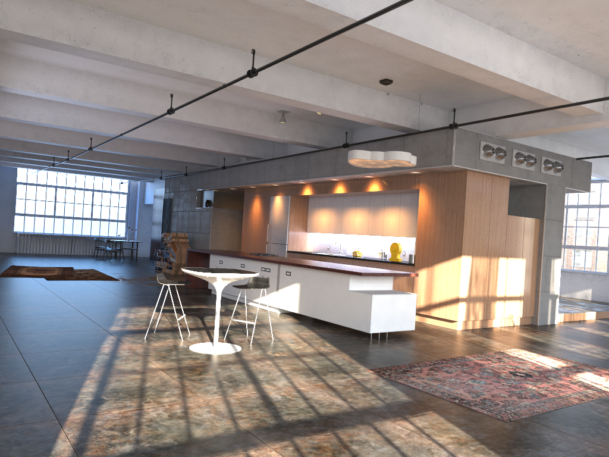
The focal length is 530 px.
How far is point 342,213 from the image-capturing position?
12.5 m

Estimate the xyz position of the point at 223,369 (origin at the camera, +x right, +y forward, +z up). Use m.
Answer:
(-1.07, 5.44, -1.33)

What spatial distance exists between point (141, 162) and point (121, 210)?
7764 mm

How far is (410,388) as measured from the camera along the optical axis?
5.14 meters

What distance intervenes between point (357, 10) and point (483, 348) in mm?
4864

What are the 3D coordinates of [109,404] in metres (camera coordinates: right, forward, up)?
(-1.71, 4.15, -1.30)

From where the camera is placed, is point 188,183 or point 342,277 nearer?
point 342,277

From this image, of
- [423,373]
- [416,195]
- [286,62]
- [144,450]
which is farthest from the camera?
[416,195]

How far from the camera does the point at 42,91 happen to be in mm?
8525

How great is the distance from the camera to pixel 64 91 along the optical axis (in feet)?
28.6

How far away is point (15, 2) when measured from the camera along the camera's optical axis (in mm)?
5775

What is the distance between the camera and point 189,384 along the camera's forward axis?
15.9ft

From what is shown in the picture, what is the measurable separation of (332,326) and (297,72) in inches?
158

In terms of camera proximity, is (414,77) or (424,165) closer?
(414,77)

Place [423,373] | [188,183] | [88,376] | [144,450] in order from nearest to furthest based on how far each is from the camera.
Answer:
[144,450]
[88,376]
[423,373]
[188,183]

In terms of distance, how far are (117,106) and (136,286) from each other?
4814mm

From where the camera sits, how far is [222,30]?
6692 millimetres

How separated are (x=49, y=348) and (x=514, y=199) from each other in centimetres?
863

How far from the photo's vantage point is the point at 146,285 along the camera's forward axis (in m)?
12.7

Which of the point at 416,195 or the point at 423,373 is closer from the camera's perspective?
the point at 423,373

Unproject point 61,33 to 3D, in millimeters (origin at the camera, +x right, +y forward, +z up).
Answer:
(-3053, 6055, 2372)

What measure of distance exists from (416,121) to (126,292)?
274 inches

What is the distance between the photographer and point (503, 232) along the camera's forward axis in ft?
31.2
